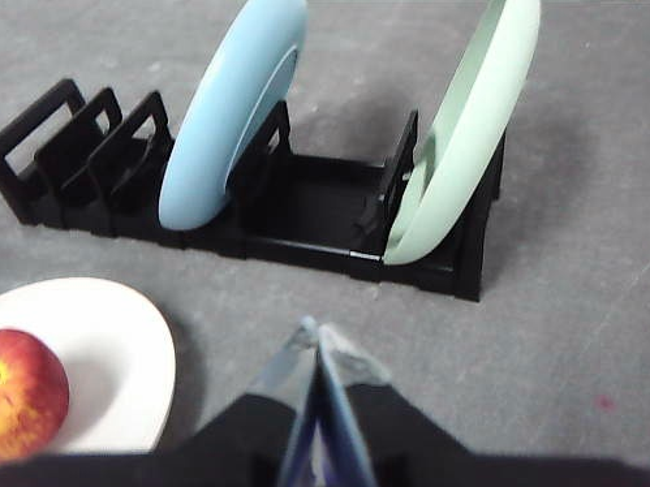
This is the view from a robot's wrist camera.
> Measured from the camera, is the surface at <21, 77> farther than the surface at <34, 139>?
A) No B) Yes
B) Yes
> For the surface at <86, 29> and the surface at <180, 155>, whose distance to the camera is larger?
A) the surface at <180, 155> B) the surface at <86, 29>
B) the surface at <86, 29>
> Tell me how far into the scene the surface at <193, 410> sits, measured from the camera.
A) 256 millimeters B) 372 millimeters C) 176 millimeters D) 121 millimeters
B) 372 millimeters
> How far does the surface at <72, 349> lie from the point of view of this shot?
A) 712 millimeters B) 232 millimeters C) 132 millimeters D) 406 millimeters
D) 406 millimeters
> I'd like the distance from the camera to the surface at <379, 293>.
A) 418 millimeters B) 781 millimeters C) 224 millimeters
A) 418 millimeters
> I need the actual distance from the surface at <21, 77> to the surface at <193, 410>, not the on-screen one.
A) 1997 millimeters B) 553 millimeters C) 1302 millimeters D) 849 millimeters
B) 553 millimeters
